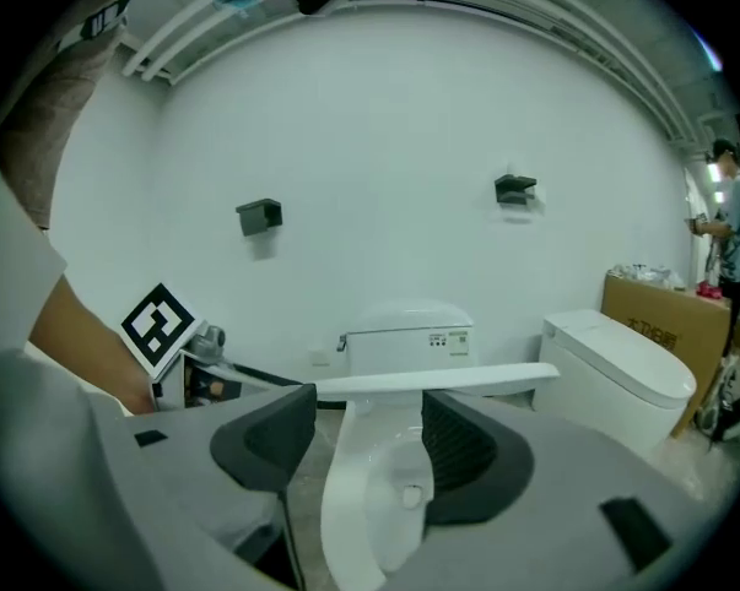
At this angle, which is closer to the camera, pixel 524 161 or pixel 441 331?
pixel 441 331

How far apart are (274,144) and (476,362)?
47.61 inches

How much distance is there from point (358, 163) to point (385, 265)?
456 mm

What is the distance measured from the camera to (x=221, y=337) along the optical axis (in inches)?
7.29

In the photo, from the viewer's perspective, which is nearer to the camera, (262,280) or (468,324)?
(468,324)

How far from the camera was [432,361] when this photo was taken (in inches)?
19.49

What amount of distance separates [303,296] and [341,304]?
18.5 centimetres

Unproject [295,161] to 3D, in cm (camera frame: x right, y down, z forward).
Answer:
(-34.1, -60.9, 69.5)

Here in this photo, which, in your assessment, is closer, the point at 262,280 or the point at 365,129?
the point at 365,129

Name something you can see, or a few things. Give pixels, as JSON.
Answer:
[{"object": "cardboard box", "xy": [664, 319]}]

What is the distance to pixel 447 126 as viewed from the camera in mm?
612

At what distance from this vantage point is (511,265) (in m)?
0.727

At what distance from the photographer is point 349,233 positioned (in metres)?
0.755

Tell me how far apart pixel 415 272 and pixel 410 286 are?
0.062 meters

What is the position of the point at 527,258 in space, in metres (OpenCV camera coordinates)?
(0.743, -0.173, 0.712)

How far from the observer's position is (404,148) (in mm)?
655

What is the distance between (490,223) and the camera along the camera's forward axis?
697 millimetres

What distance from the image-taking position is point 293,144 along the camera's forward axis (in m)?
0.675
